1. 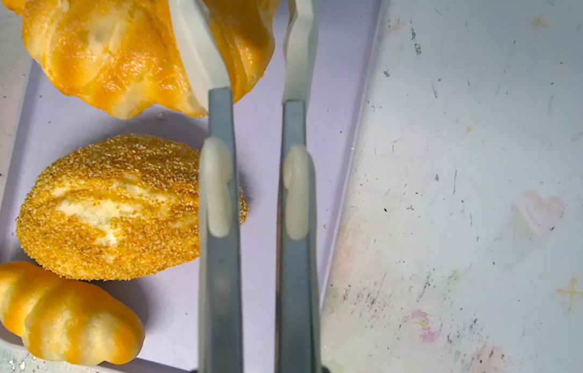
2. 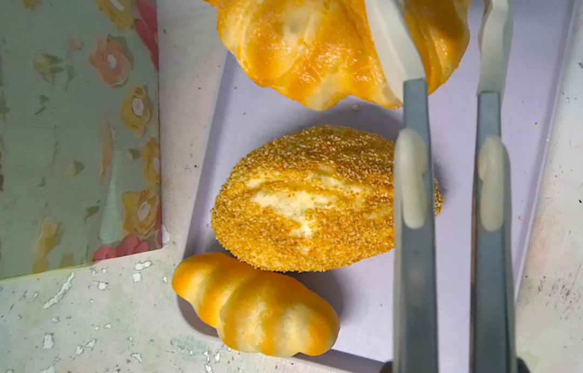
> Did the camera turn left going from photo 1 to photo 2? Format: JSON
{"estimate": "yes"}
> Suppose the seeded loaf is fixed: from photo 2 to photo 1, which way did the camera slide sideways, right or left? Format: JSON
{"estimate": "right"}
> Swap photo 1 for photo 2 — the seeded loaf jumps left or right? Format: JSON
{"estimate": "right"}
